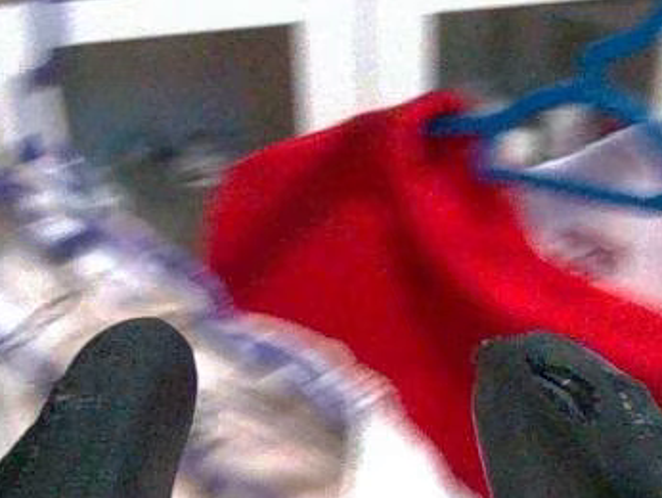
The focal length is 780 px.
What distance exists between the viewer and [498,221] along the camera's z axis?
304mm

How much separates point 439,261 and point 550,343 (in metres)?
0.203

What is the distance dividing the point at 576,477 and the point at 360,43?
742 mm

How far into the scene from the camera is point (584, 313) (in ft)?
0.934

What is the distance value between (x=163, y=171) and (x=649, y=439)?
82.4cm

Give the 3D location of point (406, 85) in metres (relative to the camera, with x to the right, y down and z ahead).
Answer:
(0.075, -0.163, 0.804)

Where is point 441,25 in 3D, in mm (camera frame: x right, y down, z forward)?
(107, -219, 793)

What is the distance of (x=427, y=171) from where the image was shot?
0.301 meters

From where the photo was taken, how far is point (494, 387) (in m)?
0.092

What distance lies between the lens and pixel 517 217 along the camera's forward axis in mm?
307

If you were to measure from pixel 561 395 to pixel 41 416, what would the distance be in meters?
0.051

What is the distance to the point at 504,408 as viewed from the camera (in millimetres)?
89

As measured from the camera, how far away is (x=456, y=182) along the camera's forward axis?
1.006 ft

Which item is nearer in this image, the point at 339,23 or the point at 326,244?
the point at 326,244

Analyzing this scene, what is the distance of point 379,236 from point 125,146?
0.581 metres

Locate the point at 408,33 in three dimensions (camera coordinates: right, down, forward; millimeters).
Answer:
(74, -210, 786)

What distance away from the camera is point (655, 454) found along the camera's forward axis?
0.227 ft

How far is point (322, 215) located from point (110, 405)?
26.0cm

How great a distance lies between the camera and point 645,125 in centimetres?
34.8
